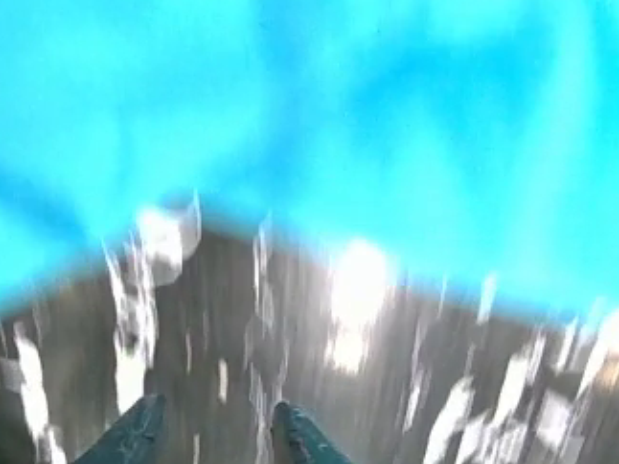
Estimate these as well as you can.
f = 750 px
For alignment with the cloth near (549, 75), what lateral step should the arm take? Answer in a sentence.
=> To line the gripper up with the cloth near (549, 75), it needs to move 8.6 centimetres to the right.
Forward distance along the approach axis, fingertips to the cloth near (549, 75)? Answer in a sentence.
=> In the gripper's forward direction, the gap from the tips to the cloth near (549, 75) measures 9.6 centimetres.
